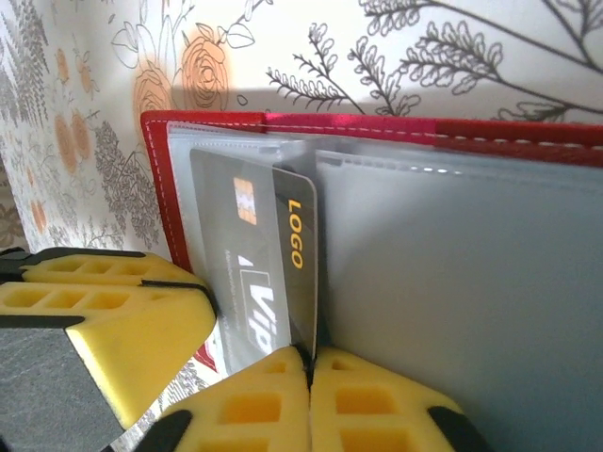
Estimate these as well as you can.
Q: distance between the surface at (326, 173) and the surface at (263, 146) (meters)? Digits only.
0.019

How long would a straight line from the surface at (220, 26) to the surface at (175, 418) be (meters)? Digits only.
0.097

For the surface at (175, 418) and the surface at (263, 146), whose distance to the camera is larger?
surface at (263, 146)

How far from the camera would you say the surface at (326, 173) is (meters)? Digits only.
0.074

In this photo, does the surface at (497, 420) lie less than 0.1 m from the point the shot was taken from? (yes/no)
Yes

